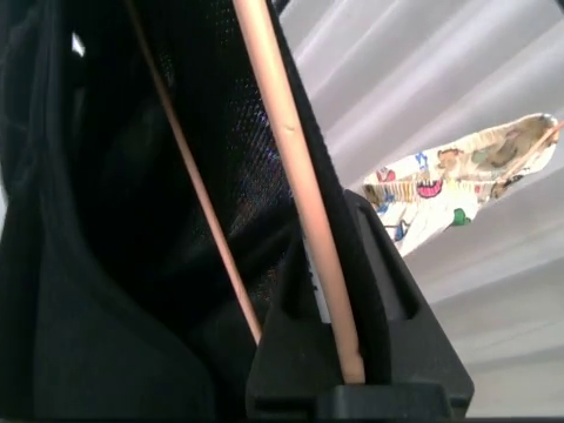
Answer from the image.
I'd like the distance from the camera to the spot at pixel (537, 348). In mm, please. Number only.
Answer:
913
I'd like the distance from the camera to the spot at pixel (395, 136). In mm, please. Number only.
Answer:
1179
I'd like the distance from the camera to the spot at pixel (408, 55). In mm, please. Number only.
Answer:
1108
